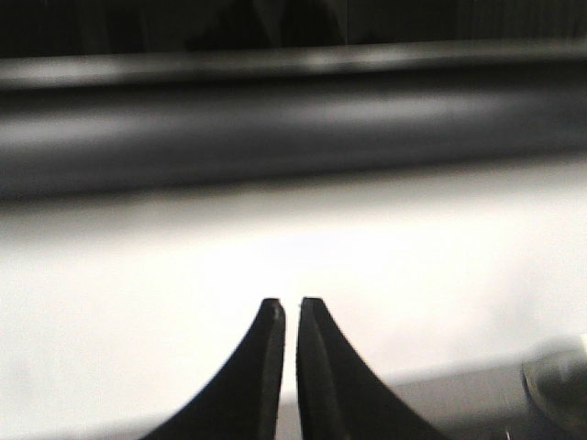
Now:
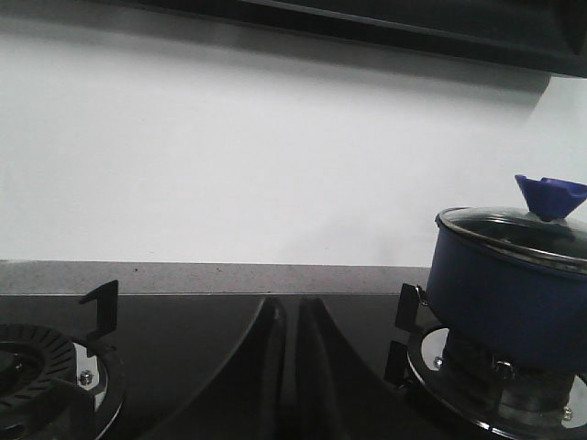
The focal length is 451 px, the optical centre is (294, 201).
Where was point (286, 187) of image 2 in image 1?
[343, 314]
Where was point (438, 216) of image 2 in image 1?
[529, 385]
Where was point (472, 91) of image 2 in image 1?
[527, 175]
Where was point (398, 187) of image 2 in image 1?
[463, 288]
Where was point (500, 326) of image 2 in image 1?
out of view
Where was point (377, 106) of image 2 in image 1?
[425, 214]
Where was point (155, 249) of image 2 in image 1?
hidden
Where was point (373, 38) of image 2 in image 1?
[411, 164]
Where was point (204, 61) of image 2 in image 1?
[238, 214]
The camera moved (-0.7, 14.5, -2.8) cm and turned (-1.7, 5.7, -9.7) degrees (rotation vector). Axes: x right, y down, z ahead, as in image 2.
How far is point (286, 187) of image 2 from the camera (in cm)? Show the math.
In image 1: (343, 314)
Lens distortion: small
With the camera's turn undone = (343, 314) rotated by (1.7, -5.7, 9.7) degrees = (280, 302)
Shift in y = 302 - 187 = 115 px
Pixels from centre = 302 - 201 = 101 px
Depth = (focal length × move down - pixels from centre × move ahead) / shift = (451 × 14.5 - 101 × (-2.8)) / 115 = (6539.5 - (-282.8)) / 115 = 6822.3 / 115 = 59.3 cm
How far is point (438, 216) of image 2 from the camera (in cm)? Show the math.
In image 1: (529, 385)
Lens distortion: small
With the camera's turn undone = (529, 385) rotated by (1.7, -5.7, 9.7) degrees = (442, 394)
Shift in y = 394 - 216 = 178 px
Pixels from centre = 394 - 201 = 193 px
Depth = (focal length × move down - pixels from centre × move ahead) / shift = (451 × 14.5 - 193 × (-2.8)) / 178 = (6539.5 - (-540.4)) / 178 = 7079.9 / 178 = 39.8 cm
